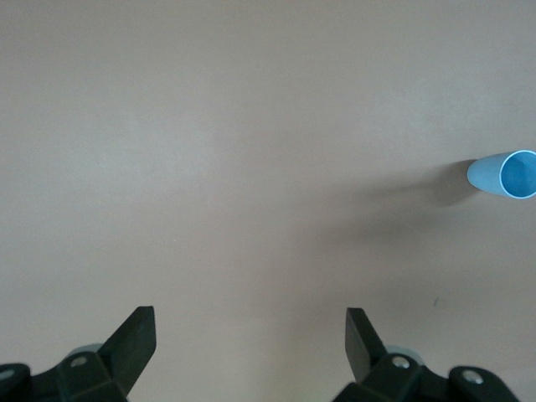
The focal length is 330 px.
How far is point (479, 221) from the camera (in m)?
0.631
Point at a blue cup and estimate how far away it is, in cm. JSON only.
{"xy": [517, 176], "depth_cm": 57.8}
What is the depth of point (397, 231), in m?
0.629
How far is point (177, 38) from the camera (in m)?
0.579
